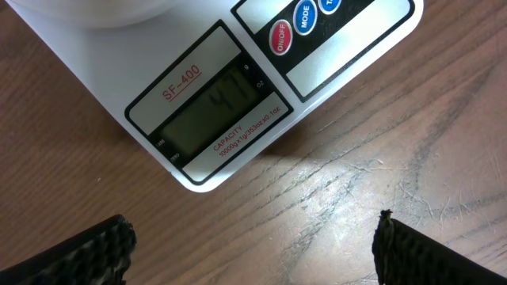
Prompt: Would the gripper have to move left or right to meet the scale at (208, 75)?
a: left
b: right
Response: a: left

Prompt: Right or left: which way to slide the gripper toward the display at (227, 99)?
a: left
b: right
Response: a: left

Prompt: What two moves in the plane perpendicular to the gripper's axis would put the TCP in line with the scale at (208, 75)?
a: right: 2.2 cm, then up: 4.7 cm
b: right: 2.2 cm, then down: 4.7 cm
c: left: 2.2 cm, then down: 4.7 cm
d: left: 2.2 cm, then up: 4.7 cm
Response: d: left: 2.2 cm, then up: 4.7 cm

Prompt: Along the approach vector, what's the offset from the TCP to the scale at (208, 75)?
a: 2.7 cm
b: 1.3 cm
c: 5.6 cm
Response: c: 5.6 cm

